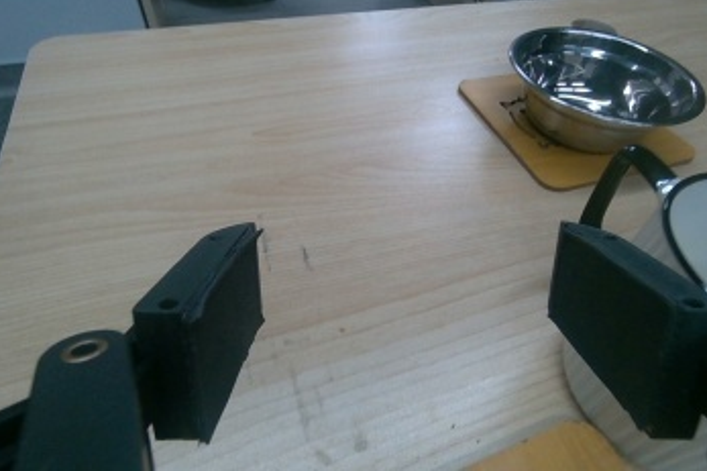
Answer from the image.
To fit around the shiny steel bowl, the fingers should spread 12.6 cm.
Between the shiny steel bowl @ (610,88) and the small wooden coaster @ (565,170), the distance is 9.9 cm.
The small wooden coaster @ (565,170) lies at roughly 31.0 cm from the camera.
